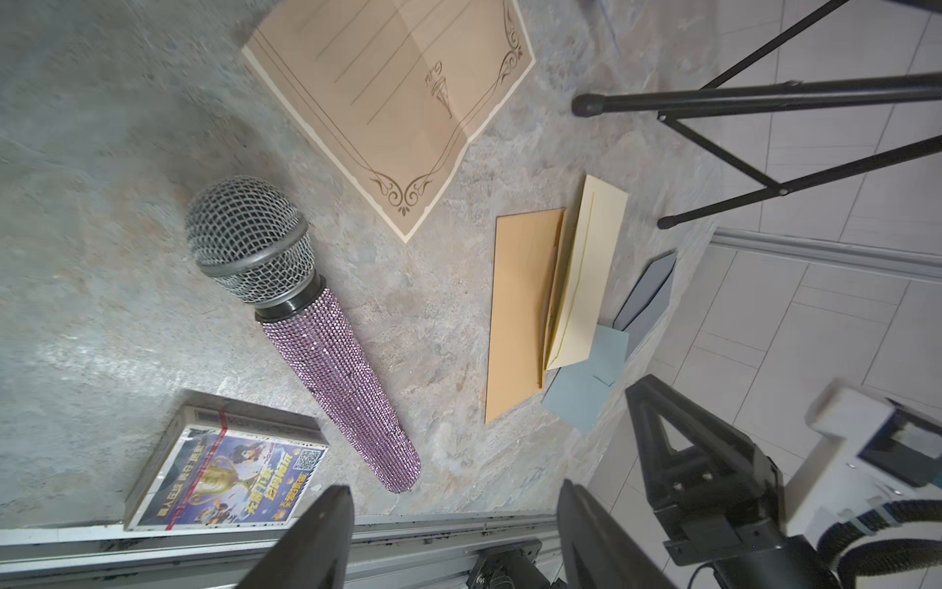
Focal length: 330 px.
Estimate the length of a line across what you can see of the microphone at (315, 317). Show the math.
Physical size ≈ 16.3 cm
Edge pixels: (205, 188), (393, 409)
Size in pixels = √((393 - 205)² + (409 - 188)²) = 290 px
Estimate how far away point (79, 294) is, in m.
0.141
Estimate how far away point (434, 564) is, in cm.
40.0
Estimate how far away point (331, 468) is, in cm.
25.9
